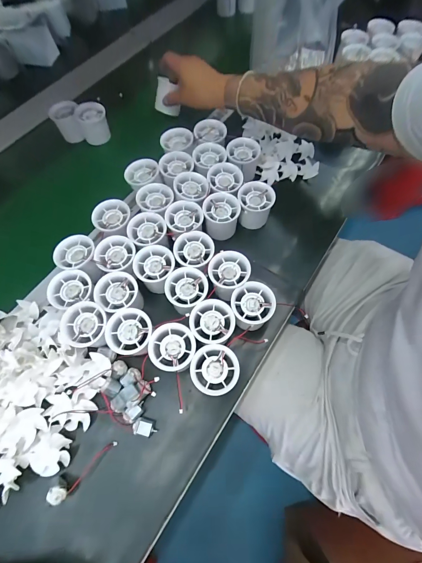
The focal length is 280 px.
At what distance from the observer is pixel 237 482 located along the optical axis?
88.0cm

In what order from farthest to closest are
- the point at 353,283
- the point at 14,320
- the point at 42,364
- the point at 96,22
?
the point at 96,22 → the point at 353,283 → the point at 14,320 → the point at 42,364

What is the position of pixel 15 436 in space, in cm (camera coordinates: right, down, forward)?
(-22.5, 17.9, 31.9)

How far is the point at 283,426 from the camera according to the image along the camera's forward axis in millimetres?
450

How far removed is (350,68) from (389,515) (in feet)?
1.952

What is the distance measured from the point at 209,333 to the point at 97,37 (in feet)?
3.228

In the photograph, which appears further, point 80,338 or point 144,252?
point 144,252

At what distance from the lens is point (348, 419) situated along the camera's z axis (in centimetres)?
39.6

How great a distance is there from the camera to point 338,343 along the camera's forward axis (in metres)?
0.448

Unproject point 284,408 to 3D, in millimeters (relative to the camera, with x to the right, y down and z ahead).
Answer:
(117, 202, 440)

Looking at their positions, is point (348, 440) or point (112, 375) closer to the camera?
point (112, 375)

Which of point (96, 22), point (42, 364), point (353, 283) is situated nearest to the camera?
point (42, 364)

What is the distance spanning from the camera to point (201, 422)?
0.354 metres

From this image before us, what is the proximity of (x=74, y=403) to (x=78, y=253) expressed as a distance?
0.652 ft

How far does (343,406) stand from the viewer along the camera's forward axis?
0.404m

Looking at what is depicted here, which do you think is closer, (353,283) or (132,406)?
(132,406)

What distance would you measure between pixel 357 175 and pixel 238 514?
1004 mm

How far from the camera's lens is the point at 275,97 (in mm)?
414

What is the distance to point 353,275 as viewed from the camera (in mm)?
547

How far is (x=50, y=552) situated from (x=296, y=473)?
384mm

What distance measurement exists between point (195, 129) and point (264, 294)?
12.60 inches

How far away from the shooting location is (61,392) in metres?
0.353

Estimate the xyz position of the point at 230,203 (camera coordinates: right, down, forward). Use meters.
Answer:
(0.031, -0.120, 0.426)
